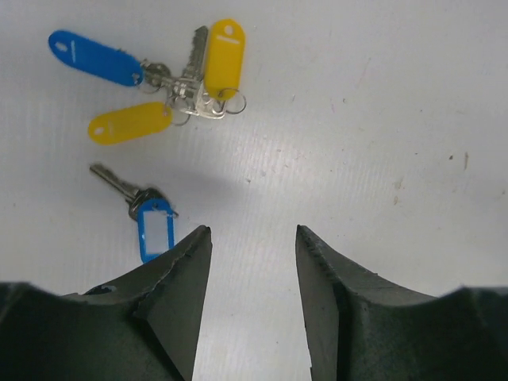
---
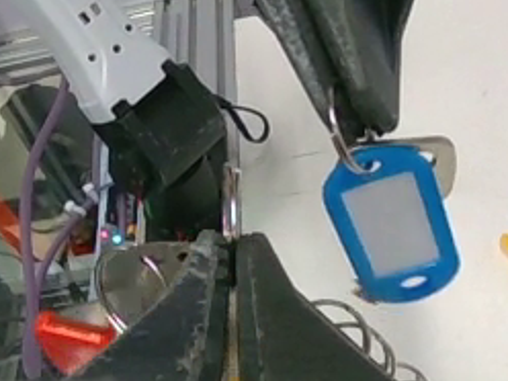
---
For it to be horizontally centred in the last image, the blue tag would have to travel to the left.
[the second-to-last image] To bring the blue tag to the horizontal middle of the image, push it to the right.
